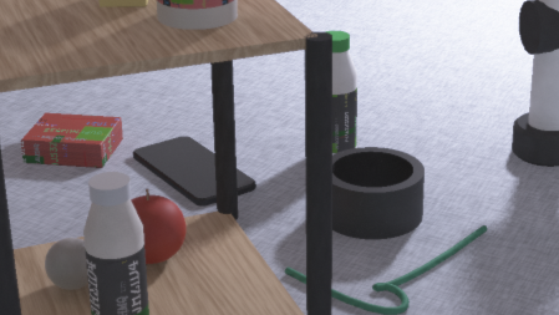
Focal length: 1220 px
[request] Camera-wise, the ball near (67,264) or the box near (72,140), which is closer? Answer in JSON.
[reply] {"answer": "ball"}
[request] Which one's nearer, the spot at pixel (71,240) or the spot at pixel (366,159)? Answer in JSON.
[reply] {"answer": "spot at pixel (71,240)"}
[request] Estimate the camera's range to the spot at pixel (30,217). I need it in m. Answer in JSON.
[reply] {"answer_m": 1.156}
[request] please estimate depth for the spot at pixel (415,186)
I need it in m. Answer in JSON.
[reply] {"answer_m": 1.099}
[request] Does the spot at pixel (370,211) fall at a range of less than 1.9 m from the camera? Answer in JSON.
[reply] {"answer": true}
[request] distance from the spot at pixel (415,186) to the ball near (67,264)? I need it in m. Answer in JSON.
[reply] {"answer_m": 0.316}
